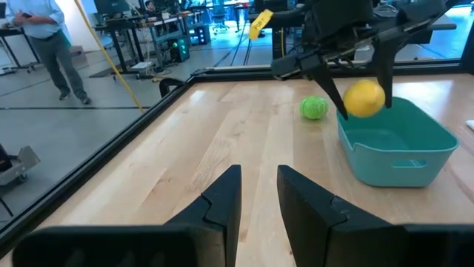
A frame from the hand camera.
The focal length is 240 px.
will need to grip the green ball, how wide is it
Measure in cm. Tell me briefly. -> That'd be about 4.8 centimeters.
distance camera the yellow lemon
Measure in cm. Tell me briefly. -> Roughly 26.1 centimeters.
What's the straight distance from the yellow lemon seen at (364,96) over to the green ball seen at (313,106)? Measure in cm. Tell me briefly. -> That's roughly 17.0 centimeters.
